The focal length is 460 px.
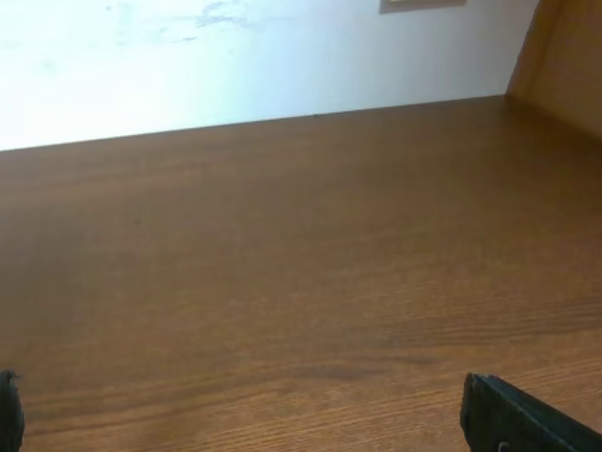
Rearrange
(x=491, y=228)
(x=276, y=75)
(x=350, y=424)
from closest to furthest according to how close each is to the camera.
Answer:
(x=350, y=424), (x=491, y=228), (x=276, y=75)

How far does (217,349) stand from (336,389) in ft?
0.268

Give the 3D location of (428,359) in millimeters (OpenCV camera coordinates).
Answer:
(81, 87, 306)

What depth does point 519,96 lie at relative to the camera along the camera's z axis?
2.373 ft

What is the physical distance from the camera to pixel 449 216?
0.449 meters

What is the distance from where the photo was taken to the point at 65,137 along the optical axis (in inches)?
21.82

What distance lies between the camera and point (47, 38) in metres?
0.487

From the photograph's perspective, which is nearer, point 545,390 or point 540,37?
point 545,390

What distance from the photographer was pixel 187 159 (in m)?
0.525

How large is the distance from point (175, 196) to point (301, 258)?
15.9 cm

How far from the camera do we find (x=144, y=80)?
54.9 cm

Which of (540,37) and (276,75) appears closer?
(276,75)

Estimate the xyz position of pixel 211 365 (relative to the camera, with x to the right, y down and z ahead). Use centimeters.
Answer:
(-5.8, 9.0, 29.1)

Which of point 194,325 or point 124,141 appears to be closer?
point 194,325

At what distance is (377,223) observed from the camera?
0.433m

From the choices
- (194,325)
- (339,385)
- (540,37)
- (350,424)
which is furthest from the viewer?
(540,37)

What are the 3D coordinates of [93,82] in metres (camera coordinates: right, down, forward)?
(-0.252, -0.175, 0.529)

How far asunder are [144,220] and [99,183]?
0.095 m

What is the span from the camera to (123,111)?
0.561m

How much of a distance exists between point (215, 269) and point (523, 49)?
58.7 centimetres

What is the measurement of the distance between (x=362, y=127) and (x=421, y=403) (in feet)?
1.344

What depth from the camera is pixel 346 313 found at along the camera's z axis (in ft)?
1.104

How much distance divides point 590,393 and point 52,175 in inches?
20.35
